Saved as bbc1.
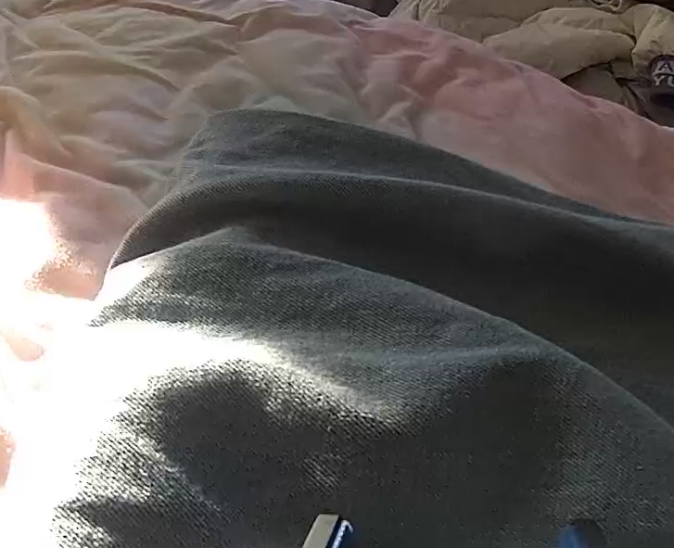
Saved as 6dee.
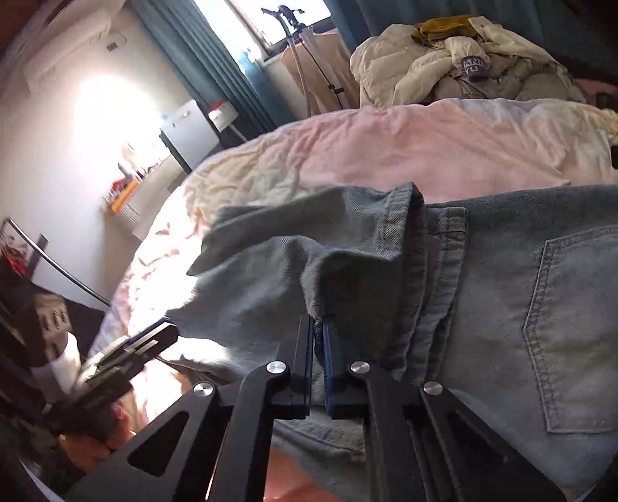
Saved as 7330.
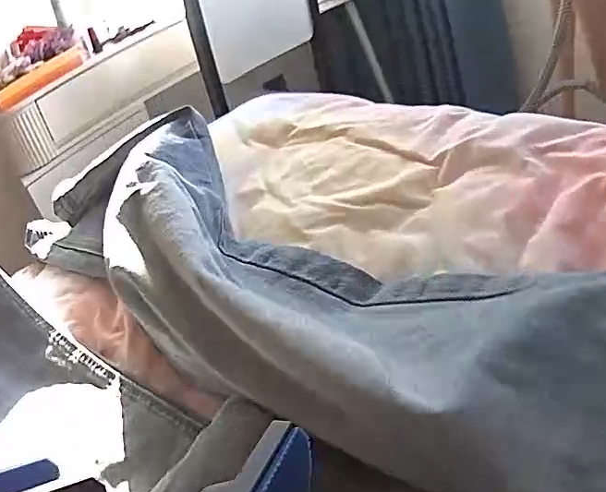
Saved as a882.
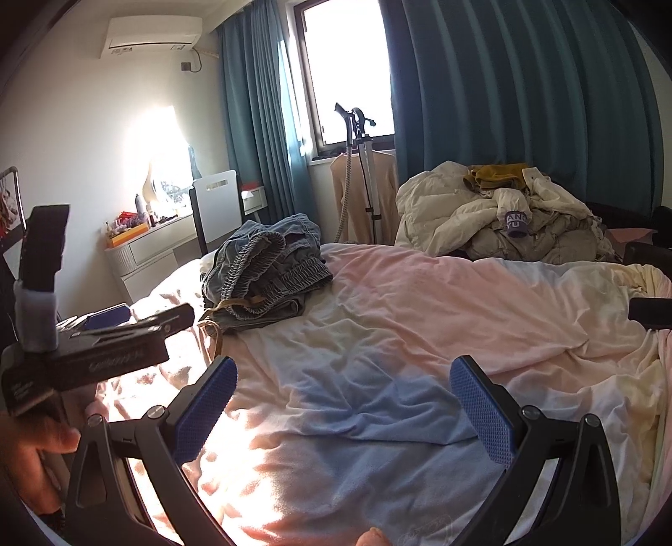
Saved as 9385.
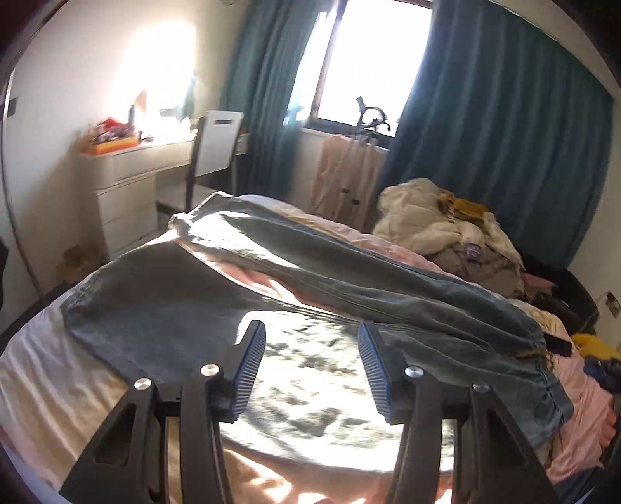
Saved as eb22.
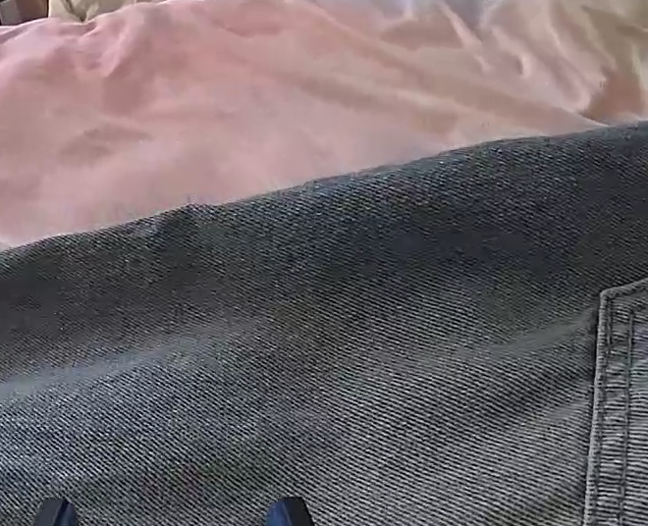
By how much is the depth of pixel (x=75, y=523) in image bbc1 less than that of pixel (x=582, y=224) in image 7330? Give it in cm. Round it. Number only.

21

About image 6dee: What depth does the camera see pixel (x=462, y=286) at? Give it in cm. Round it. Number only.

15

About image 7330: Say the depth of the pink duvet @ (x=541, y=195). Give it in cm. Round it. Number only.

35

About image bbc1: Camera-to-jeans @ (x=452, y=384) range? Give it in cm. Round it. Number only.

14

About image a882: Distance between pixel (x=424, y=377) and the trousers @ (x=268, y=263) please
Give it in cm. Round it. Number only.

31

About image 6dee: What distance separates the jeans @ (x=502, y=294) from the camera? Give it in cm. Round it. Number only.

13

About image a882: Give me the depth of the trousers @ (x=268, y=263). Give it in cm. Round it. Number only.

43

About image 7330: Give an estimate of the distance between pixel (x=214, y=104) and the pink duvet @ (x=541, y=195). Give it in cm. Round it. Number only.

98

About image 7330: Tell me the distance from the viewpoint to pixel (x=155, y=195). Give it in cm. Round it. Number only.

37

